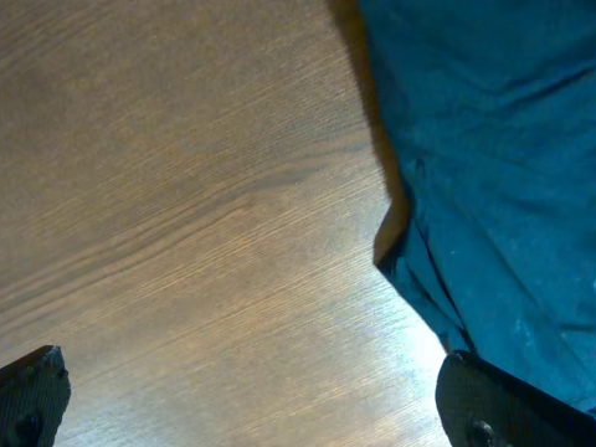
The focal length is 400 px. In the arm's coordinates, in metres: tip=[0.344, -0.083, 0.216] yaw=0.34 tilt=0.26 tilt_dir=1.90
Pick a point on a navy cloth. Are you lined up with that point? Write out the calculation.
Navy cloth: at (513, 78)
Where the gripper would land: (253, 217)
Offset right in the image ≈ 0.171 m
Offset up in the image ≈ 0.101 m
Image right, in the arm's axes = (cos(yaw), sin(yaw)) = (cos(0.34), sin(0.34)) = (0.943, 0.333)
Image up, in the arm's axes = (-sin(yaw), cos(yaw)) = (-0.333, 0.943)
Move = offset right × image right + offset up × image up = 0.171 × (0.943, 0.333) + 0.101 × (-0.333, 0.943) = (0.128, 0.152) m
New position = tip + move = (0.344, -0.083) + (0.128, 0.152) = (0.472, 0.069) m
Distance to move = √(0.128² + 0.152²) = 0.199 m
Lined up (within 0.02 m)? 0.199 ≥ 0.02, so no
